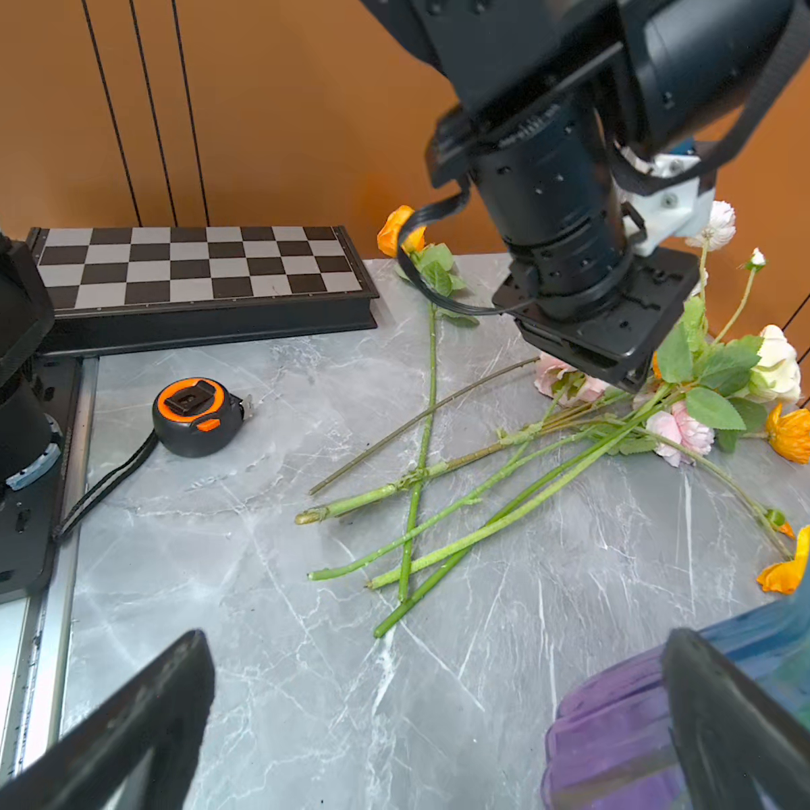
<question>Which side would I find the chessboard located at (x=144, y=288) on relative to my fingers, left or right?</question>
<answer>left</answer>
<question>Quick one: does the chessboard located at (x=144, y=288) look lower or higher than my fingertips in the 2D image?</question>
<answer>higher</answer>
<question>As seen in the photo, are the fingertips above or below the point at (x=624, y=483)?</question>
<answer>below</answer>
